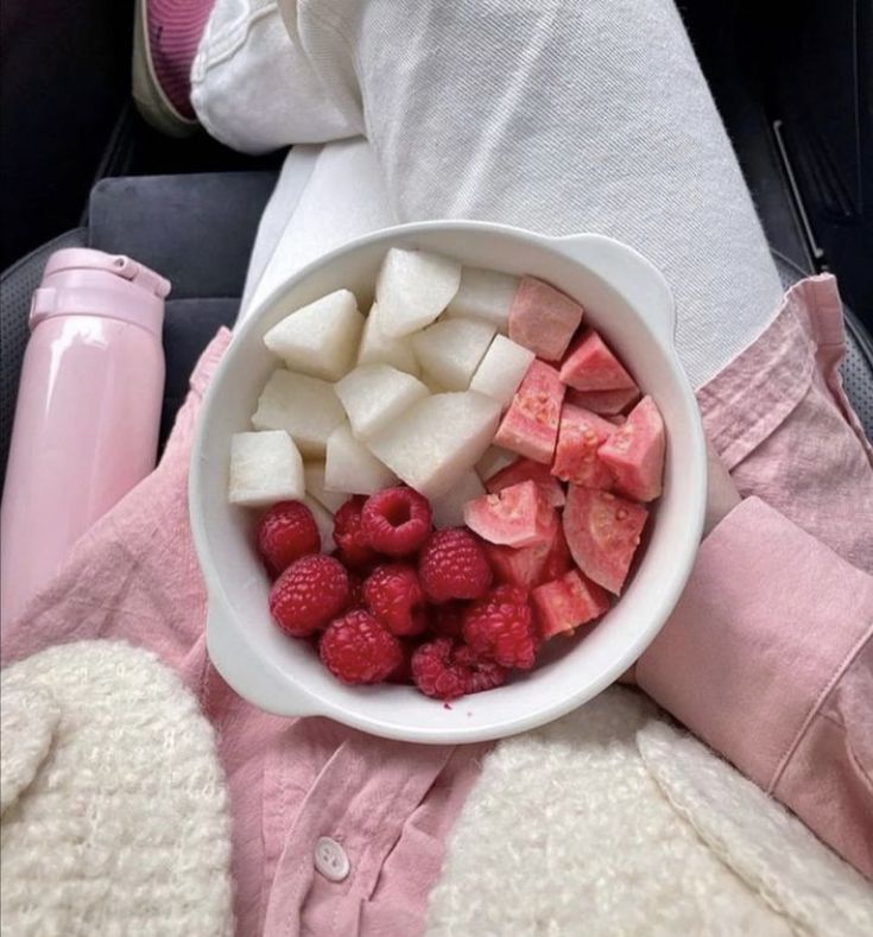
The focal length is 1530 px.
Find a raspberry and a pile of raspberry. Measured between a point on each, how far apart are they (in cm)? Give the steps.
Raspberry: at (453, 670), depth ≈ 48.6 cm
Pile of raspberry: at (396, 596), depth ≈ 48.1 cm
Offset in the image plane ≈ 3.0 cm
Depth offset = 48.6 − 48.1 = 0.5 cm
Straight-line distance = √(offset in the image plane² + depth offset²) = √(3.0² + 0.5²) = 3.0 cm
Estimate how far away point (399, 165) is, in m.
0.56
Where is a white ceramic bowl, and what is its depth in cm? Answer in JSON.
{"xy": [564, 663], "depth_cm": 48.6}
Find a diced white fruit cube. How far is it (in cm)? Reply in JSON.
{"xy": [438, 439], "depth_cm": 48.7}
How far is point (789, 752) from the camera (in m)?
0.48
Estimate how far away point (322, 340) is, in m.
0.48
